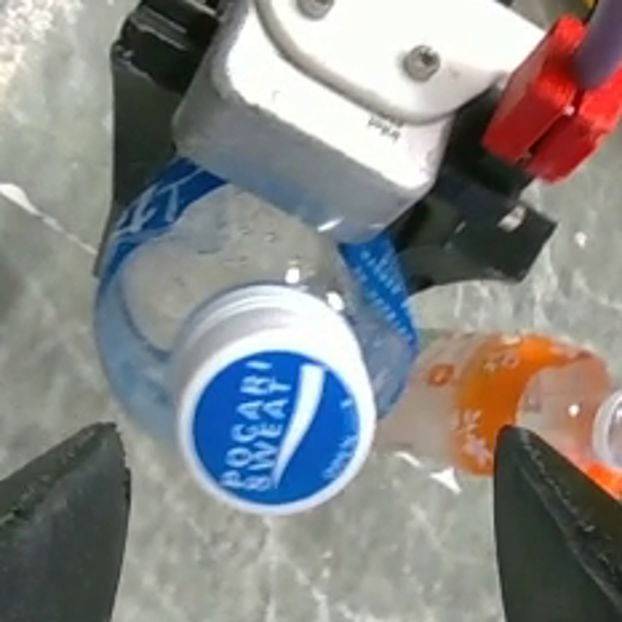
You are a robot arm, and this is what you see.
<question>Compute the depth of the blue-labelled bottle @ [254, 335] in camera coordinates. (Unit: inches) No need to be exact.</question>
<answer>6 in</answer>
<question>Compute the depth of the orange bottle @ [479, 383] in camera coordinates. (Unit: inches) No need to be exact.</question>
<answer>16 in</answer>
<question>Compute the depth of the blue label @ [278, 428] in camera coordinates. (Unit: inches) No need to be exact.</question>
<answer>6 in</answer>
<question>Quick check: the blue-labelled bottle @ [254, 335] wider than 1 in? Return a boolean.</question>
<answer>True</answer>
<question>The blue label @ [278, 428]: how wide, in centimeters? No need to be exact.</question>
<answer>2 cm</answer>
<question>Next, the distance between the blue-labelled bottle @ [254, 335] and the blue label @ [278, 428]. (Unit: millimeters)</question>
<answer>14 mm</answer>
